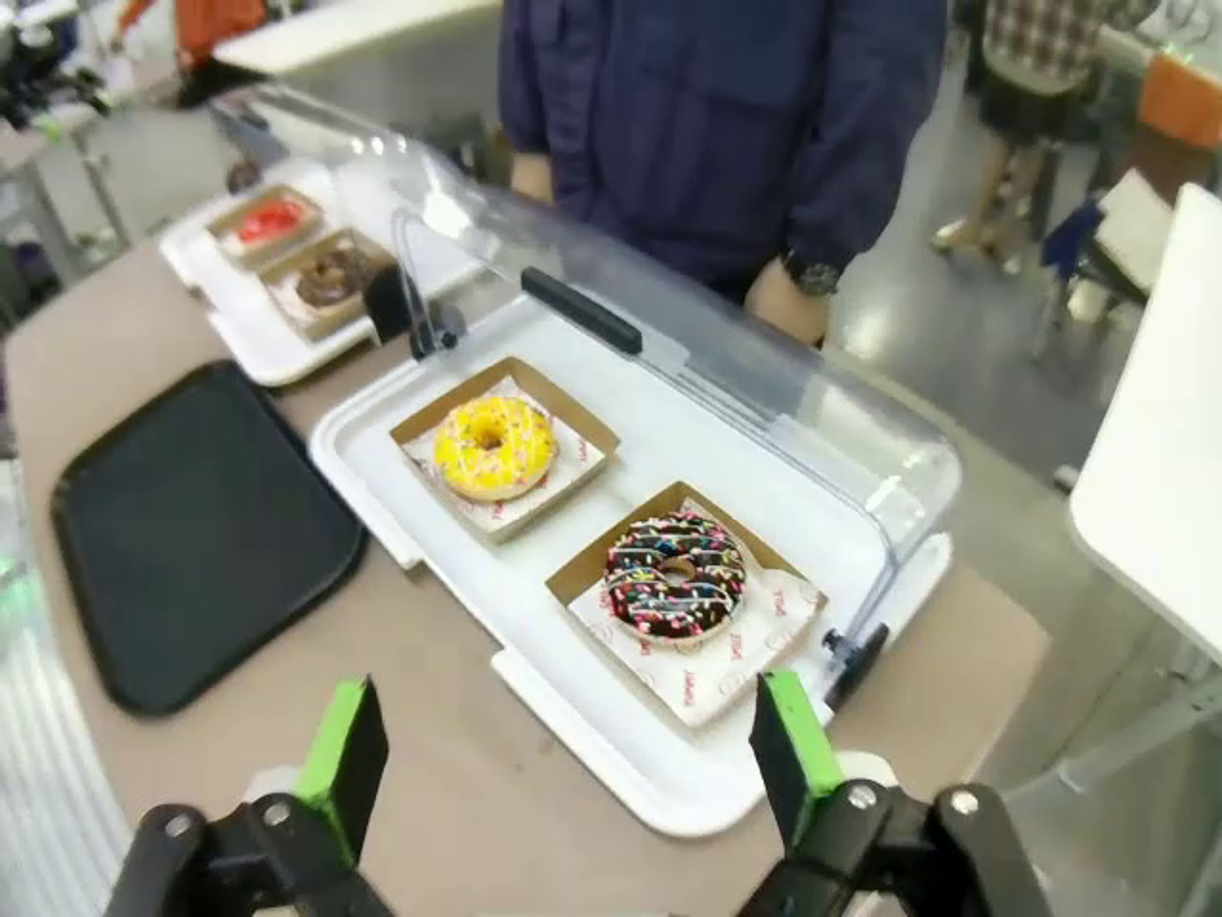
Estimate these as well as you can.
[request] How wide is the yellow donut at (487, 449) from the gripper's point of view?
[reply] Something like 9.3 centimetres.
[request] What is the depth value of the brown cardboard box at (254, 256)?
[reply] About 74.2 centimetres from the camera.
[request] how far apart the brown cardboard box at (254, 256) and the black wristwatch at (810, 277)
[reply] Somewhere around 65.4 centimetres.
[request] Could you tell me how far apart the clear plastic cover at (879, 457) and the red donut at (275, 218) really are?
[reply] 78.6 centimetres or so.
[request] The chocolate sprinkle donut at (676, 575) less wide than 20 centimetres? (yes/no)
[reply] Yes
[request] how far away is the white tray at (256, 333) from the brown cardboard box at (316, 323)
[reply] It's about 9.5 centimetres.
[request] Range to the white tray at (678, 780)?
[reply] Roughly 39.2 centimetres.
